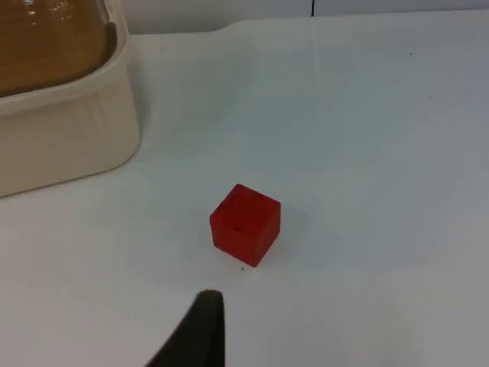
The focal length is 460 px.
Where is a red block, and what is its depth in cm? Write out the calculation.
Location: (245, 225)
Opposite edges: (228, 254), (261, 194)
Size in the image = sqrt((261 - 228)^2 + (254 - 194)^2) = 68 px
Actual size: about 6.7 cm
Distance = focal length * actual size / size in the image = 460 * 6.7 / 68 = 45.3 cm
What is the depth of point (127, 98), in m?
0.498
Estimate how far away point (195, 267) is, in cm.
44.8
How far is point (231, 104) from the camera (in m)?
0.606
